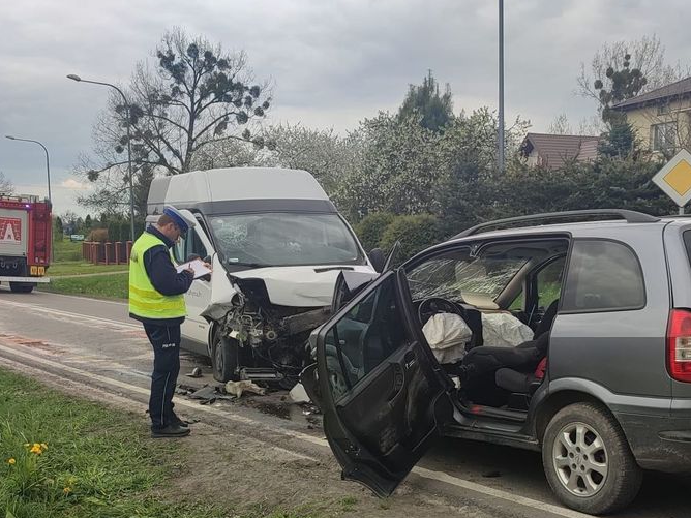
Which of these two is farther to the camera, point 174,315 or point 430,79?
point 430,79

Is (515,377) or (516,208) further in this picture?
(516,208)

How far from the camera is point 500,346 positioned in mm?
5706

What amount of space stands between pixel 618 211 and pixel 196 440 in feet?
11.5

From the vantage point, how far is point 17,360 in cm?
1041

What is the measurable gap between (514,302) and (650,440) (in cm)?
245

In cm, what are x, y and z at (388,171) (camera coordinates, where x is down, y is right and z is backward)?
(-325, 161, -3061)

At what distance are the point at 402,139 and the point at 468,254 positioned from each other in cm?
2504

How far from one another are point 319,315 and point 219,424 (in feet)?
4.91

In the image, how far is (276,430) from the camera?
6.58 m

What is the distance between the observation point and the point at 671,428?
397cm

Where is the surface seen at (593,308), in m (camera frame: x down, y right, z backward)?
(0.28, 1.39, -4.53)

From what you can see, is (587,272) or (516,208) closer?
(587,272)

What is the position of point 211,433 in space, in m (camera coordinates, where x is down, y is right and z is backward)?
(1.39, -1.06, -6.49)

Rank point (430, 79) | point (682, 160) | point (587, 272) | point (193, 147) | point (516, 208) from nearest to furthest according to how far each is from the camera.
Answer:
point (587, 272), point (682, 160), point (516, 208), point (193, 147), point (430, 79)

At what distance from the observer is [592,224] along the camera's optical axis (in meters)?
4.87

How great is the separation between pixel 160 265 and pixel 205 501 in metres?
2.27

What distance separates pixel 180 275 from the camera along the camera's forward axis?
6534 millimetres

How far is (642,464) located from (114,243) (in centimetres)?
4419

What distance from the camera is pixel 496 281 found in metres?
6.43

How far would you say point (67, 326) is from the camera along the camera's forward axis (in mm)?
14604

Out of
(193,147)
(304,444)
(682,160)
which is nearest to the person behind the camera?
(304,444)

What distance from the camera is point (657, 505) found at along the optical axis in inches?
181
